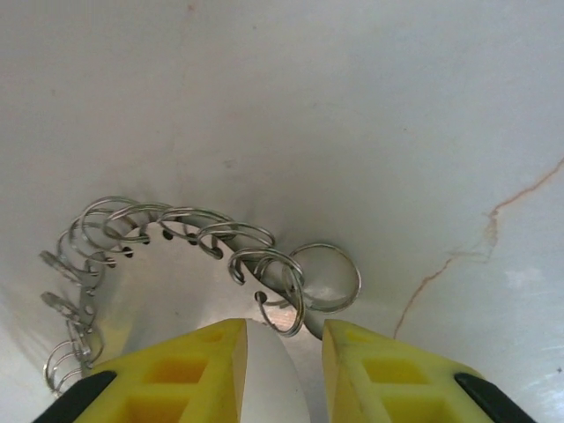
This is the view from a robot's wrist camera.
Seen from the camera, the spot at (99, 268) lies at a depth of 13.5 centimeters.
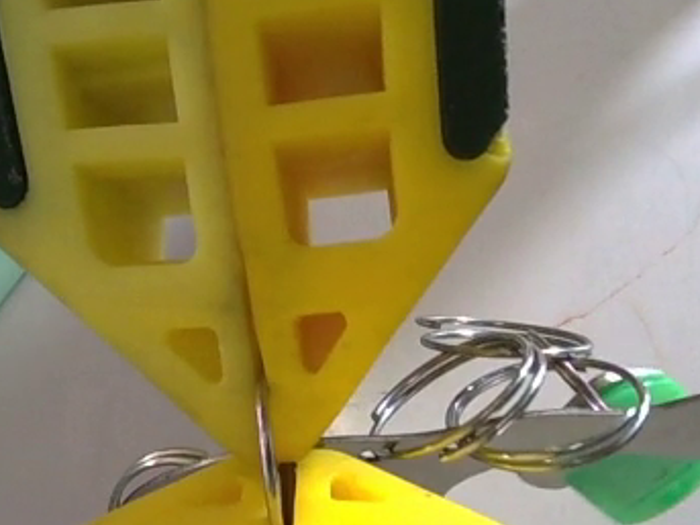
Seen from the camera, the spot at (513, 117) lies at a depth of 35.6 centimeters.
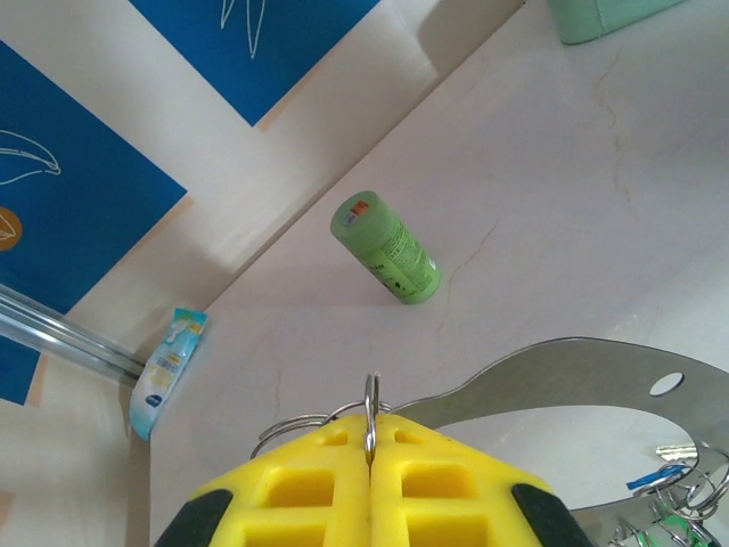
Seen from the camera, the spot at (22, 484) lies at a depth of 44.5 centimeters.
